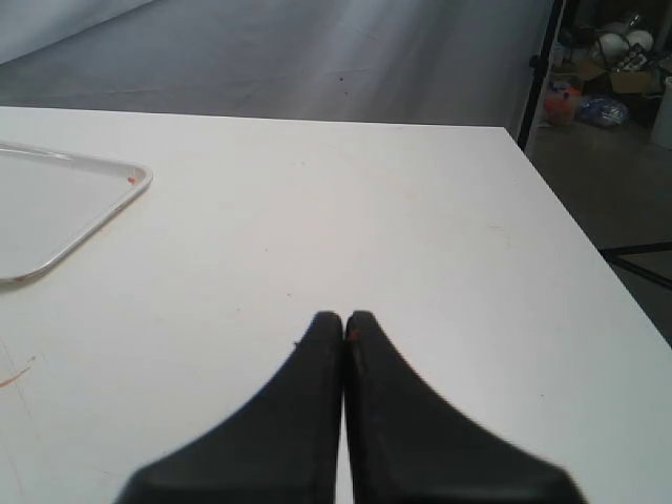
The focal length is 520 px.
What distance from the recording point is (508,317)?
15.47 inches

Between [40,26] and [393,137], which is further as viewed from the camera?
[40,26]

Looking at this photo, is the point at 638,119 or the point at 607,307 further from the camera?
the point at 638,119

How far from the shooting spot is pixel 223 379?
328 mm

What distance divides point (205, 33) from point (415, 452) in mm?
1209

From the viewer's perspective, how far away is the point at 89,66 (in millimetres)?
1153

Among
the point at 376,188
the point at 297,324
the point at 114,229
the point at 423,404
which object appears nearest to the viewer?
the point at 423,404

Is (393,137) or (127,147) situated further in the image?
(393,137)

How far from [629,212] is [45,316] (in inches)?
76.39

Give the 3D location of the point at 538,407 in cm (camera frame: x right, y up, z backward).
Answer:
(12.6, -11.0, -32.6)

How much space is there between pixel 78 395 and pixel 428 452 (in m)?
0.31

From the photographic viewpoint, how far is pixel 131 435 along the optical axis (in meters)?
0.29

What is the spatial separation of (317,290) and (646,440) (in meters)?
0.23

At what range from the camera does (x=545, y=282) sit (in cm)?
43.1

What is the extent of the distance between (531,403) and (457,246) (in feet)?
0.56

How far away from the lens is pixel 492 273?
0.44 m

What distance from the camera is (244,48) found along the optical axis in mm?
1171

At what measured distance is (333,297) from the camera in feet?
1.31

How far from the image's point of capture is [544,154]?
2.23 m

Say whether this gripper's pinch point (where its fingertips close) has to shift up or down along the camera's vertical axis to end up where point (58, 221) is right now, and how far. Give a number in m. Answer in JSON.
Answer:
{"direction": "up", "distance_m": 0.043}

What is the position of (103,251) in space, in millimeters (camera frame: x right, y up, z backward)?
(-192, -17, -430)

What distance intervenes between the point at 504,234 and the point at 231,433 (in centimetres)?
45.8

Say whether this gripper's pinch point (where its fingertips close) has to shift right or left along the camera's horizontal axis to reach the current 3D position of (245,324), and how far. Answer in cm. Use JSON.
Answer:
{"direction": "left", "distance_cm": 6.6}

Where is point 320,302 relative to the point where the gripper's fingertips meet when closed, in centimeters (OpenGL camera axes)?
(-1.3, -2.1, -27.4)

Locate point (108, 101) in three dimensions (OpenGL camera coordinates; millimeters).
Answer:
(-523, 300, -1202)

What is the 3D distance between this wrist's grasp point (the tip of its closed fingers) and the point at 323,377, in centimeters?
3.6

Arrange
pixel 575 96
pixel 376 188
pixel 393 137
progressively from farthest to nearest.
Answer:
pixel 575 96, pixel 393 137, pixel 376 188
